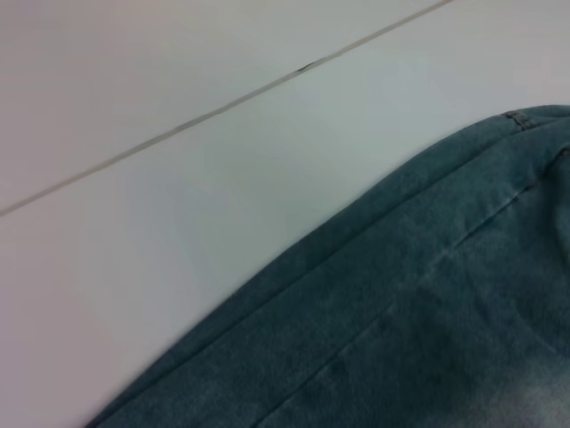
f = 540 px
Would you say the spot at (97, 374) or the spot at (91, 157) is farther from the camera? The spot at (91, 157).
What's the camera depth reading for the spot at (310, 286), in cm? ~29.9 centimetres.
Tell me the distance from the camera to the spot at (408, 251). In cm, please. ~32.0 centimetres.
I'm trying to tell which is farther from the camera, the spot at (370, 283) or the spot at (434, 119). The spot at (434, 119).
What is the distance between the camera and the spot at (515, 205), in cm? ~34.6 centimetres.
